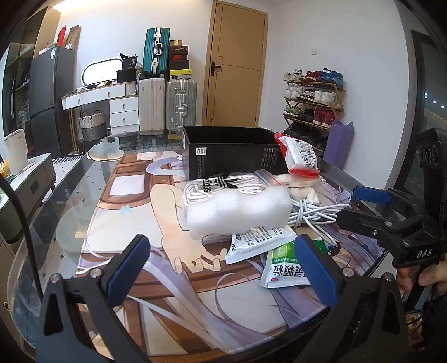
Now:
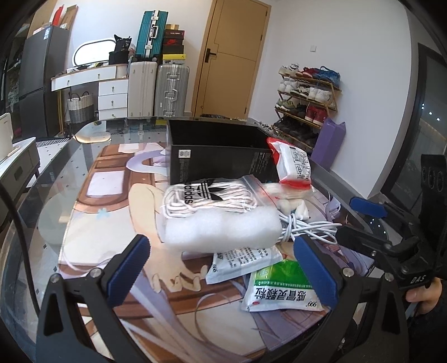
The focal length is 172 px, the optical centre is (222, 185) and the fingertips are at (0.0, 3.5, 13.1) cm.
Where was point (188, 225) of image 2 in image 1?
[208, 206]
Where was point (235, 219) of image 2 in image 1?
[250, 198]
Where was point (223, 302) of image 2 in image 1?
[243, 280]
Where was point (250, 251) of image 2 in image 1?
[265, 231]
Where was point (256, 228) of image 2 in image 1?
[268, 204]
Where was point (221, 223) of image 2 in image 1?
[236, 201]
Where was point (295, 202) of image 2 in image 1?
[306, 190]
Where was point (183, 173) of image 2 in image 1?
[201, 169]
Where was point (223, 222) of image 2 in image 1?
[239, 200]
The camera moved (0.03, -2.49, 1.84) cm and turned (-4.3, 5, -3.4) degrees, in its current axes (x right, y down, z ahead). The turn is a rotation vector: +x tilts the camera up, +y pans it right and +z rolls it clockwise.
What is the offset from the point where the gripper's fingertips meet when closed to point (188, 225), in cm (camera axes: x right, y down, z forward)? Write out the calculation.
Match in image 1: (208, 206)
Lens distortion: small
Corrected for the turn = (208, 206) rotated by (4.3, -5, 3.4) degrees = (192, 192)
Shift in y = 192 - 225 = -33 px
Pixels from centre = 192 - 185 = 7 px
Depth = (focal length × move down - pixels from centre × move ahead) / shift = (172 × (-2.49) - 7 × 1.84) / (-33) = (-428.28 - 12.88) / (-33) = -441.16 / (-33) = 13.4 cm
Right of the camera = (x - centre x) × depth / focal length = (188 - 222) × 13.4 / 172 = -2.6 cm
Down from the camera = (y - centre y) × depth / focal length = (225 - 185) × 13.4 / 172 = 3.1 cm
From the fingertips = (right, down, depth) - fingertips = (-2.6, 3.1, 13.4) - (0.0, 3.5, 13.1) = (-2.6, -0.4, 0.3) cm
Is that point where the fingertips would close? maybe
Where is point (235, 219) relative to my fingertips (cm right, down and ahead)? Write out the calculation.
Match in image 1: (250, 198)
Lens distortion: small
Corrected for the turn = (250, 198) rotated by (4.3, -5, 3.4) degrees = (234, 186)
Shift in y = 186 - 219 = -33 px
Pixels from centre = 186 - 185 = 1 px
Depth = (focal length × move down - pixels from centre × move ahead) / shift = (172 × (-2.49) - 1 × 1.84) / (-33) = (-428.28 - 1.84) / (-33) = -430.12 / (-33) = 13.0 cm
Right of the camera = (x - centre x) × depth / focal length = (235 - 222) × 13.0 / 172 = 1.0 cm
Down from the camera = (y - centre y) × depth / focal length = (219 - 185) × 13.0 / 172 = 2.6 cm
From the fingertips = (right, down, depth) - fingertips = (1.0, 2.6, 13.0) - (0.0, 3.5, 13.1) = (1.0, -0.9, -0.1) cm
Is that point where the fingertips would close? yes
